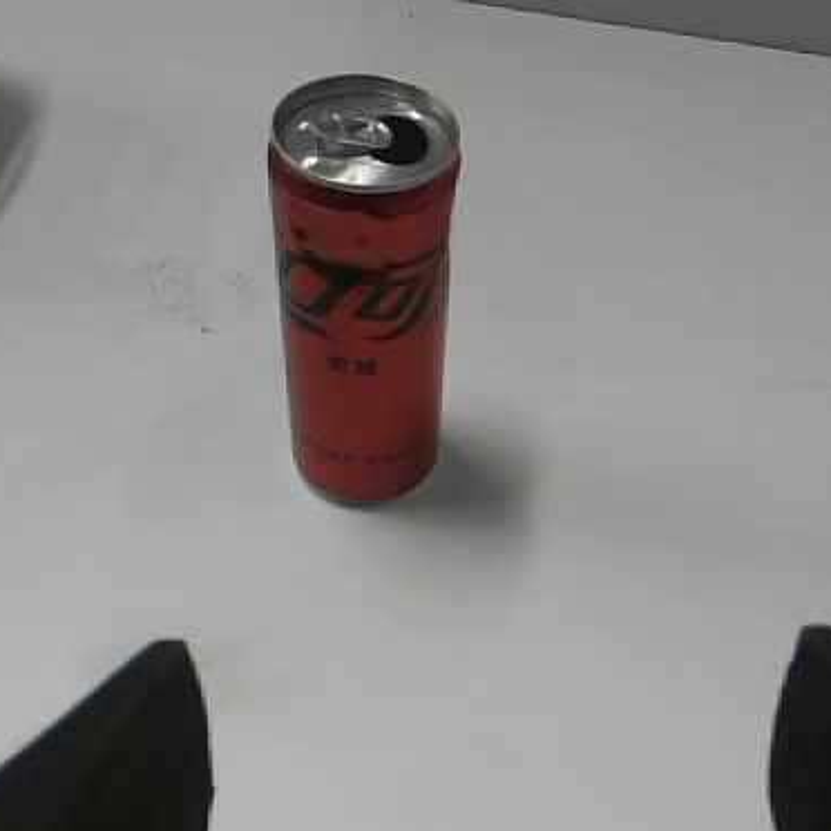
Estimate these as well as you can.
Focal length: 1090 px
Please work out how wide the red can located at (363,289) is. Give it in inches. Answer: 2.0 inches
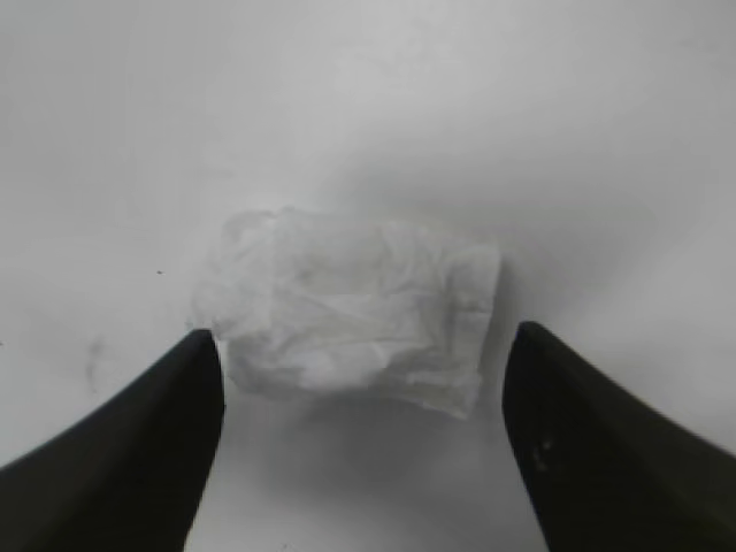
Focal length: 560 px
Please work out how wide the crumpled white waste paper located at (352,304) is. Give it in inches. Answer: 1.6 inches
